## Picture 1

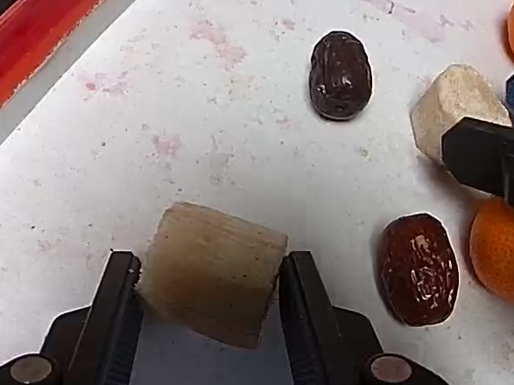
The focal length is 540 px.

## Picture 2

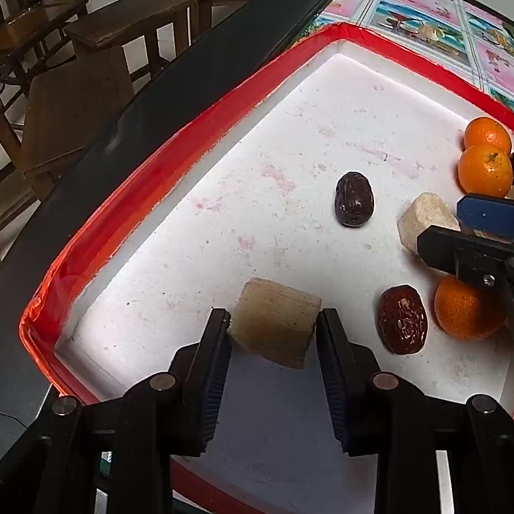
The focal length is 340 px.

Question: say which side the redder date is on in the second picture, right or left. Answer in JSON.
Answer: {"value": "right"}

